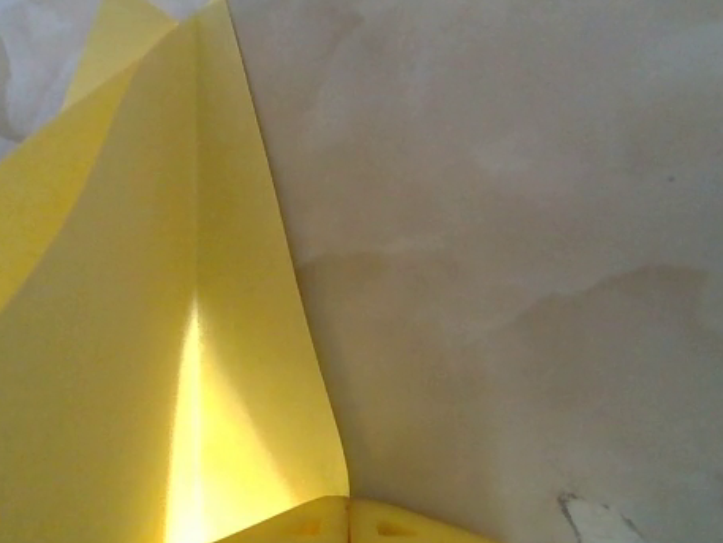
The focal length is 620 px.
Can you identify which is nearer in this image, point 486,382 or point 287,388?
point 486,382

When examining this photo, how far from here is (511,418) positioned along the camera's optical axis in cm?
7.3

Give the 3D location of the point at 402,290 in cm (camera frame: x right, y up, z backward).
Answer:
(0.5, -0.2, -8.0)

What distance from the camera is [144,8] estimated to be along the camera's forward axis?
103 mm

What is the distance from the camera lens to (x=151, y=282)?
9.2cm

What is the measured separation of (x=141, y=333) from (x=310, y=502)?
35 mm

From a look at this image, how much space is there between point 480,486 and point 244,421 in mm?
42

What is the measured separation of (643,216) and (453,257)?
22mm

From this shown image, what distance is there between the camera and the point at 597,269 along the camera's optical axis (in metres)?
0.065

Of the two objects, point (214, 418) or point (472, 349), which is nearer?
point (472, 349)

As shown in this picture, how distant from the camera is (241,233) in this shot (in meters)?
0.095

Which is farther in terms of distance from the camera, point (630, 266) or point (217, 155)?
point (217, 155)

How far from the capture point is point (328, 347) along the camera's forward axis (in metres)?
0.090

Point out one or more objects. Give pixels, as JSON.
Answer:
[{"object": "paper plane", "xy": [122, 380]}]

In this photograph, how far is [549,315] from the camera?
2.71 inches

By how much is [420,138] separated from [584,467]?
0.042 meters

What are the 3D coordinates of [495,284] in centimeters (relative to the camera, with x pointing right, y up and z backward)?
(1.5, -0.1, -7.2)

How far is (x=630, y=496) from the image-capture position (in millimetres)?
66
